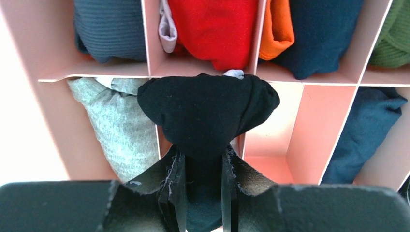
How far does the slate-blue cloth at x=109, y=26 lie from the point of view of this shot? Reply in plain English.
11.3 cm from the camera.
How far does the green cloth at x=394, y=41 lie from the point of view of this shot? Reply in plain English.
12.4 cm from the camera.
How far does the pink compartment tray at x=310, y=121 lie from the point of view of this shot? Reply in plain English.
17.4 cm from the camera.
